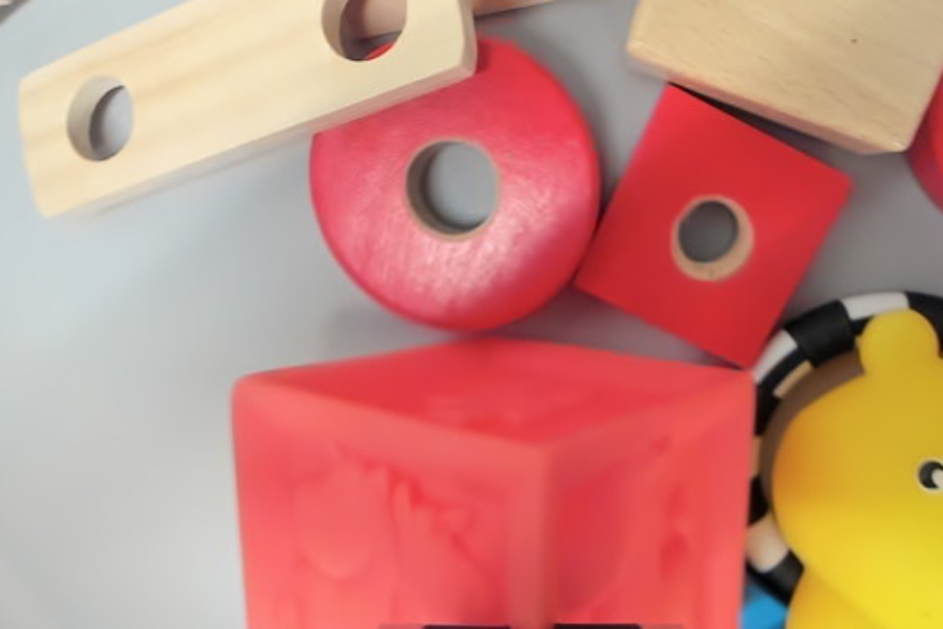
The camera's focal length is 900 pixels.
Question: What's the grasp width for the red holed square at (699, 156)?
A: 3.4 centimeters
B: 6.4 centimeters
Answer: A

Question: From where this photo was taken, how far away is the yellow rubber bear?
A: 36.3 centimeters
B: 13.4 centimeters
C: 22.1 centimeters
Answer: B

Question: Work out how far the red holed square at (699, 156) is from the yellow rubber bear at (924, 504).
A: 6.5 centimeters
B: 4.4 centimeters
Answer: A

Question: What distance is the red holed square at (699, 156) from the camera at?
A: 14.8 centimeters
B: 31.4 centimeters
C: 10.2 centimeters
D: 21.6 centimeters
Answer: A

